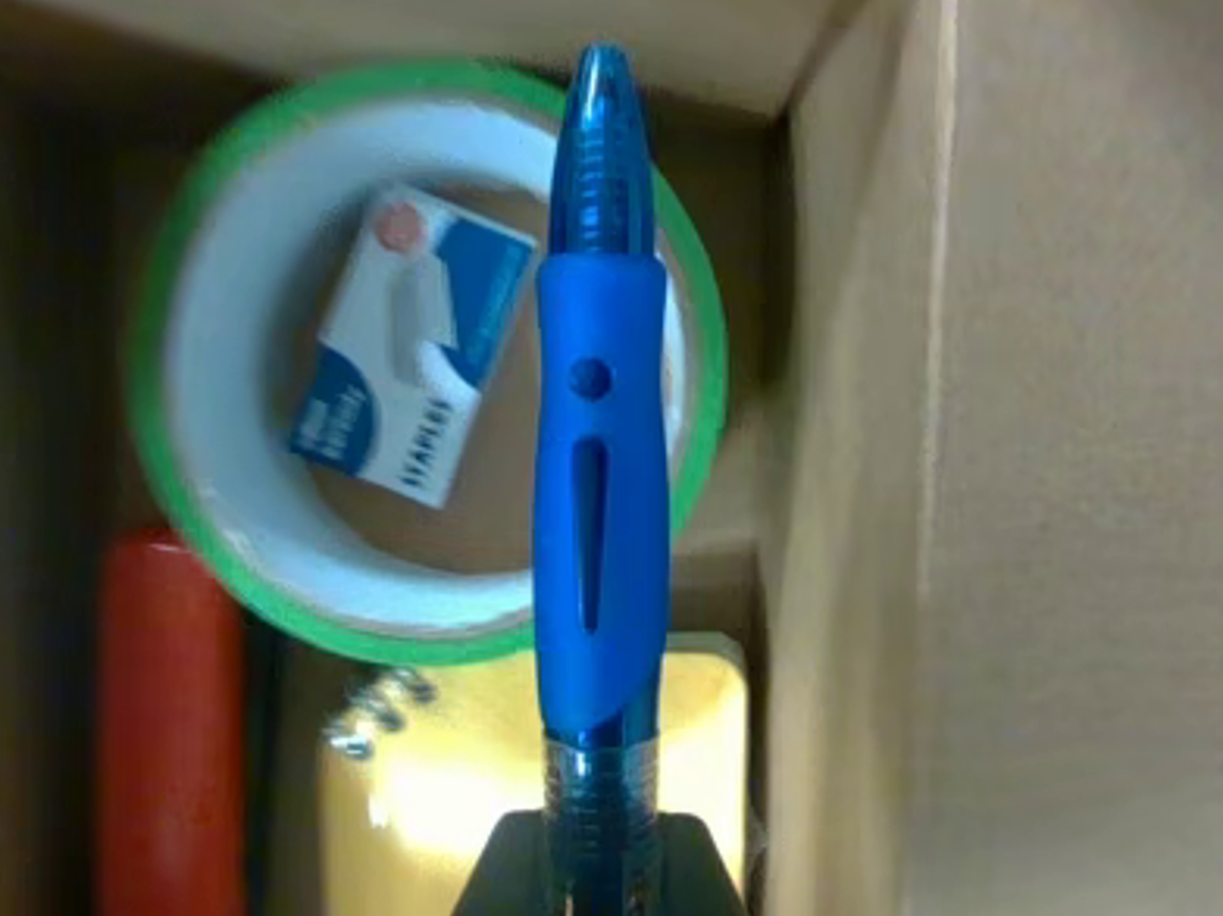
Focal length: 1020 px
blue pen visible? Yes
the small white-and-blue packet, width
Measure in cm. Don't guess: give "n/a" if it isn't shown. About 3.1 cm
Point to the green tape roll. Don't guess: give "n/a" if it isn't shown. 226,476
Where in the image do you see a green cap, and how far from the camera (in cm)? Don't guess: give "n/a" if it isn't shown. n/a
